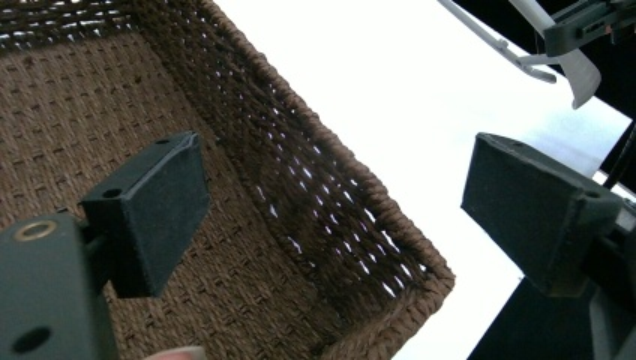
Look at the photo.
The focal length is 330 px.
Prompt: whether point <26, 149> is farther from the viewer than point <455, 122>
True or false?
Response: false

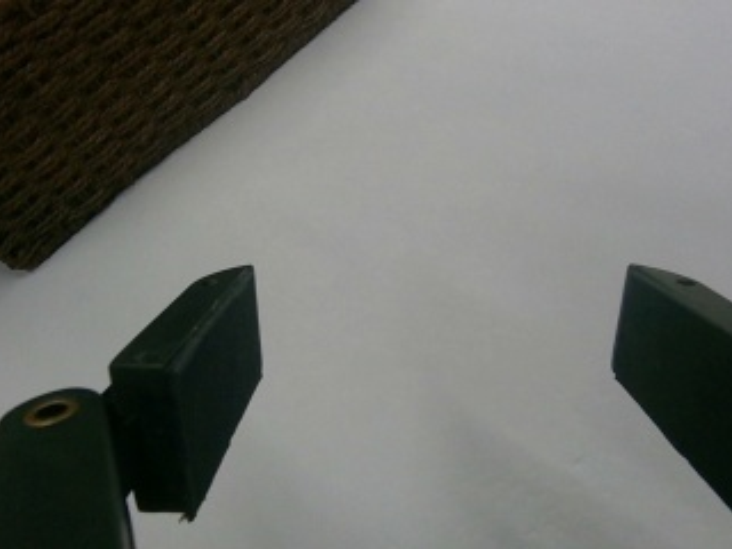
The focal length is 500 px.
Prompt: whether point <447, 511> is farther from the viewer than point <28, 287>
True or false?
Response: false

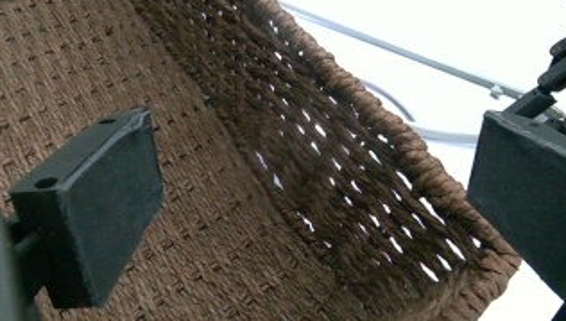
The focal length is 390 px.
Prompt: whether point <402, 203> is farther from the viewer than point <25, 187>
True or false?
Response: true

